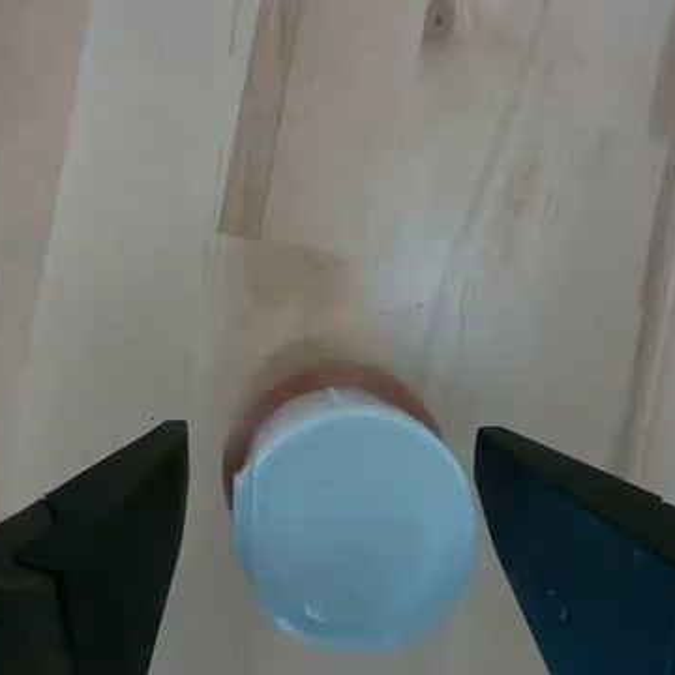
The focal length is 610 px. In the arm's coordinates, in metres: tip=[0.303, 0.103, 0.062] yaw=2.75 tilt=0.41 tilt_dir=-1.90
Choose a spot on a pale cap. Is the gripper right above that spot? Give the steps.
Pale cap: at (353, 531)
Where the gripper would land: (335, 449)
Error right in the image ≈ 0.000 m
Error up in the image ≈ -0.004 m
Image right, in the arm's axes = (cos(yaw), sin(yaw)) = (cos(2.75), sin(2.75)) = (-0.924, 0.382)
Image up, in the arm's axes = (-sin(yaw), cos(yaw)) = (-0.382, -0.924)
Move = error right · image right + error up · image up = 0.000 · (-0.924, 0.382) + (-0.004) · (-0.382, -0.924) = (0.002, 0.004) m
New position = tip + move = (0.303, 0.103) + (0.002, 0.004) = (0.305, 0.107) m
Distance to move = √(0.002² + 0.004²) = 0.004 m
Lined up (within 0.02 m)? 0.004 < 0.02, so yes
